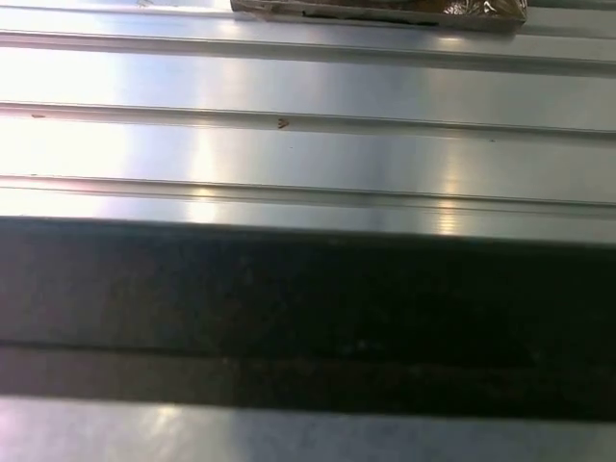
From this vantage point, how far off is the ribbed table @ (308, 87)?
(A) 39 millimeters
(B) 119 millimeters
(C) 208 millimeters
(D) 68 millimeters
(C) 208 millimeters
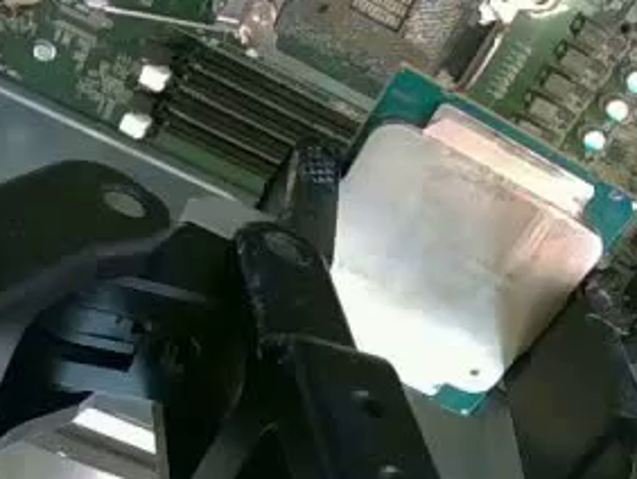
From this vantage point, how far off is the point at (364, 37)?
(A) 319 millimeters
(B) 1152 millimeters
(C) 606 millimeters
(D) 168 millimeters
(A) 319 millimeters
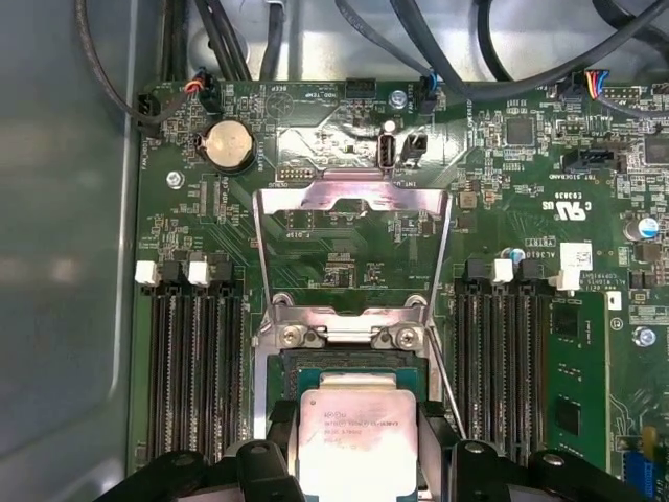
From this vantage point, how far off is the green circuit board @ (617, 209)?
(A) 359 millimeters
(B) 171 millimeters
(B) 171 millimeters
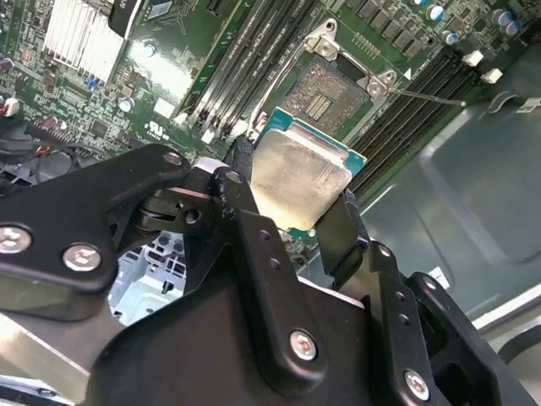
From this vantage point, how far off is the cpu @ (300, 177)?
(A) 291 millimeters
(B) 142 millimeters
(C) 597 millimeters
(B) 142 millimeters
